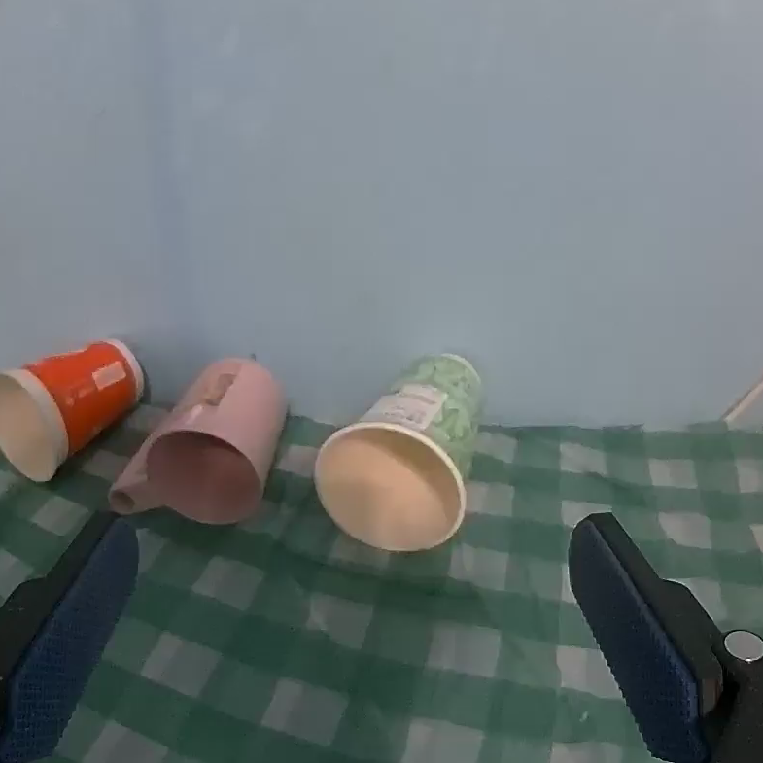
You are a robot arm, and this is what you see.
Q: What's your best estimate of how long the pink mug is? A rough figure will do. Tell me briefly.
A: Best guess, 110 mm.
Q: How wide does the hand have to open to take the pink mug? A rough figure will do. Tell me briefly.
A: Just about 74 mm.
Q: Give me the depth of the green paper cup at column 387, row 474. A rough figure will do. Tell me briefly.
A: Depth: 383 mm.
